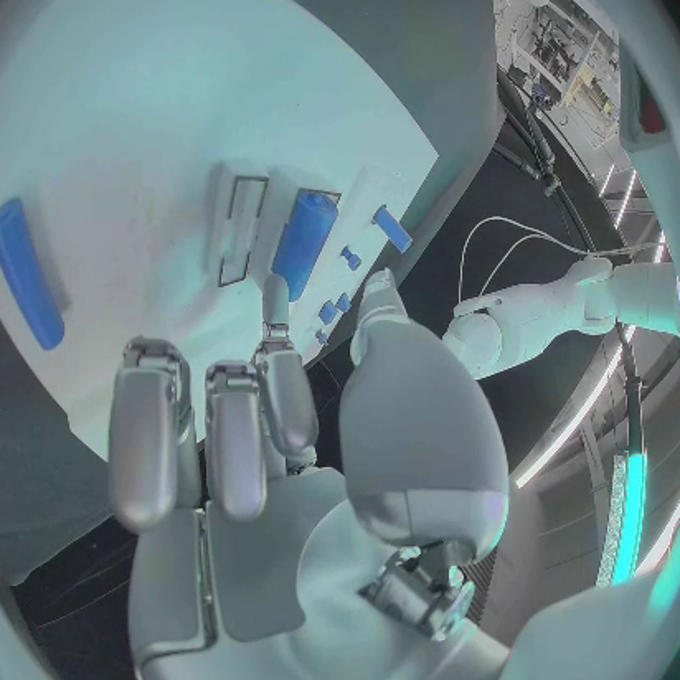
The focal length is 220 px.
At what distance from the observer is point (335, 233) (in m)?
0.191

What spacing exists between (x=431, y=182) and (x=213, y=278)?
12.94 inches

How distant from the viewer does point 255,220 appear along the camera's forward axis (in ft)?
0.342

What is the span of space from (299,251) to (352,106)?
0.267 feet

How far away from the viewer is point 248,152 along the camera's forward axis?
8.5 centimetres

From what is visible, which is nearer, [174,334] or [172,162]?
[172,162]

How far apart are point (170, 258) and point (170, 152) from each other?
0.044 meters

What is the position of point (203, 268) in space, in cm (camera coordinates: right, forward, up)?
(-7.7, 11.0, 3.3)

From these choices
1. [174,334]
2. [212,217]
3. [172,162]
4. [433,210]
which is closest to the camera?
[172,162]

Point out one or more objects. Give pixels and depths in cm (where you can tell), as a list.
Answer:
- board (131, 94)
- blue block (302, 243): 12.2 cm

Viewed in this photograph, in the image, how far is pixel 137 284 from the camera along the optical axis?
0.259ft

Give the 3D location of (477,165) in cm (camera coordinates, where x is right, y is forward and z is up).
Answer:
(37.4, 46.5, 36.8)

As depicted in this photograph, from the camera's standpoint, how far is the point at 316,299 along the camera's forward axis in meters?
0.260

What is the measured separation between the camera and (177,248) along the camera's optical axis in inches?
3.45

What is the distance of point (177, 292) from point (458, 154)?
423mm

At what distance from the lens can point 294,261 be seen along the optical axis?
0.129 m

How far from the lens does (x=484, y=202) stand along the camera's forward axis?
53.9 centimetres

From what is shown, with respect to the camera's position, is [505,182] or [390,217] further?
[505,182]
